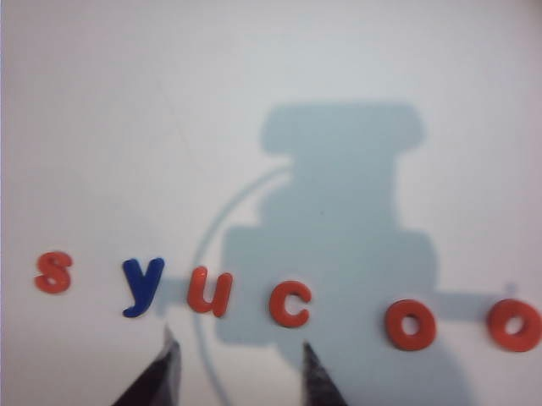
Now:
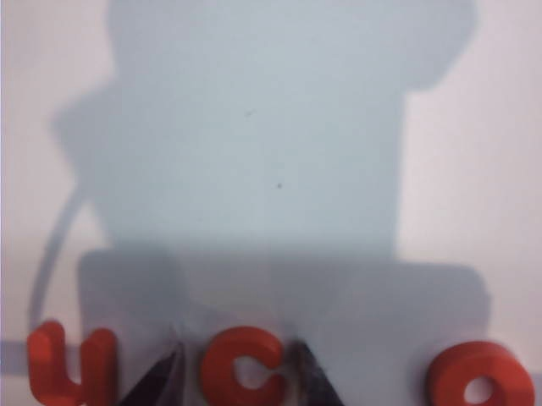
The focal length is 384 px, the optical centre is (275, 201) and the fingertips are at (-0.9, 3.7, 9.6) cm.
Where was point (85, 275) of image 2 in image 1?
[228, 240]
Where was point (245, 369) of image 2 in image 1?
[290, 302]
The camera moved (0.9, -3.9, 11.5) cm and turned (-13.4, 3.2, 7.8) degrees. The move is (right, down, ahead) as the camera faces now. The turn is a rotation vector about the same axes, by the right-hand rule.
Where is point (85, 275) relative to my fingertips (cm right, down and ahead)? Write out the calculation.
Match in image 1: (228, 240)
Lens distortion: small
With the camera's turn undone = (228, 240) rotated by (13.4, -3.2, -7.8) degrees = (206, 158)
Shift in x = 206 - 85 = 121 px
Pixels from centre = 206 - 275 = -69 px
Depth = (focal length * move right - pixels from centre * move ahead) / shift = (384 * 0.9 - (-69) * 11.5) / 121 = (345.6 - (-793.5)) / 121 = 1139.1 / 121 = 9.4 cm
Right of the camera = (x - centre x) * depth / focal length = (85 - 275) * 9.4 / 384 = -4.7 cm
Down from the camera = (y - centre y) * depth / focal length = (275 - 201) * 9.4 / 384 = 1.8 cm
Offset = (right, down, depth) - fingertips = (-4.7, 1.8, 9.4) - (-0.9, 3.7, 9.6) = (-3.8, -1.9, -0.2) cm
Between the fingers? maybe
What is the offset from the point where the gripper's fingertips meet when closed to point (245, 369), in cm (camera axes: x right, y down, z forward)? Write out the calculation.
Match in image 1: (290, 302)
Lens distortion: small
With the camera's turn undone = (290, 302) rotated by (13.4, -3.2, -7.8) degrees = (275, 209)
Shift in y = 209 - 369 = -160 px
Pixels from centre = 209 - 201 = 8 px
Depth = (focal length * move down - pixels from centre * move ahead) / shift = (384 * (-3.9) - 8 * 11.5) / (-160) = (-1497.6 - 92) / (-160) = -1589.6 / (-160) = 9.9 cm
Right of the camera = (x - centre x) * depth / focal length = (245 - 275) * 9.9 / 384 = -0.8 cm
Down from the camera = (y - centre y) * depth / focal length = (369 - 201) * 9.9 / 384 = 4.3 cm
Offset = (right, down, depth) - fingertips = (-0.8, 4.3, 9.9) - (-0.9, 3.7, 9.6) = (0.1, 0.6, 0.3) cm
Between the fingers? yes
